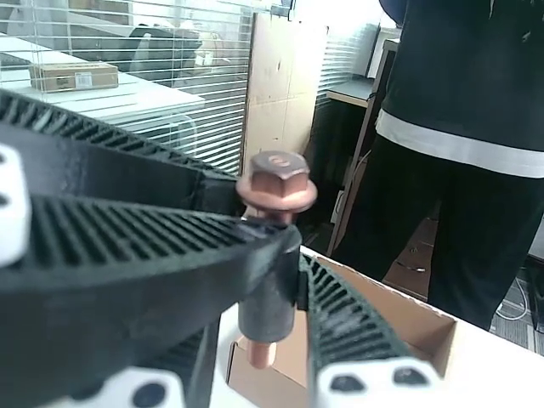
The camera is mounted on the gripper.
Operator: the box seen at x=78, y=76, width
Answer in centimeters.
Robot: About 4.7 cm.
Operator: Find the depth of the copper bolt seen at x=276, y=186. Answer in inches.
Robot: I'd say 3.7 in.
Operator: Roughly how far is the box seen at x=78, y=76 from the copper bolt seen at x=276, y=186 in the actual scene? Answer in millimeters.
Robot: Close to 774 mm.
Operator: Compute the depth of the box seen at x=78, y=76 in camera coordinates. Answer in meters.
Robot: That's 0.726 m.
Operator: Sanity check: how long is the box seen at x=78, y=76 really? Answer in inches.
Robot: 6.1 in.
